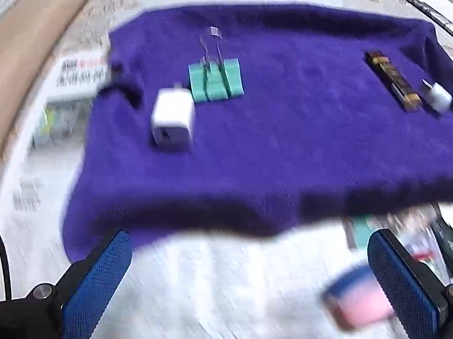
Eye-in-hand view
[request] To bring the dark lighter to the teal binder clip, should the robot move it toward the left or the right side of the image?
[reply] left
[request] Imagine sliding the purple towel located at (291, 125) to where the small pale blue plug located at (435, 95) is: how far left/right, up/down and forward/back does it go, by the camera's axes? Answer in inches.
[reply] right: 6 inches, then up: 1 inch, then forward: 1 inch
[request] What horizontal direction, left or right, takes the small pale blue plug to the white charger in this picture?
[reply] left
